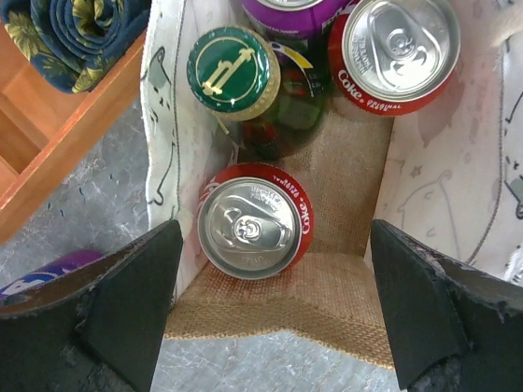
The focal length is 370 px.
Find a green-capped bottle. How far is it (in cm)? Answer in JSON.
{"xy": [253, 81], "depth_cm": 10.6}
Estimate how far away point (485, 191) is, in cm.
17.1
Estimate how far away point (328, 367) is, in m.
0.315
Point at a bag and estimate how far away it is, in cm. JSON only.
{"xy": [324, 300], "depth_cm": 18.7}
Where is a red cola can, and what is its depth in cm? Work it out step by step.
Position in the image: (395, 38)
Edge pixels: (328, 52), (459, 45)
Size in pixels = sqrt((459 - 328)^2 + (52 - 45)^2) = 131 px
Physical size: about 6.0 cm
Depth = focal length * physical size / size in pixels = 370 * 6.0 / 131 = 16.9 cm
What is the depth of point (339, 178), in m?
0.291
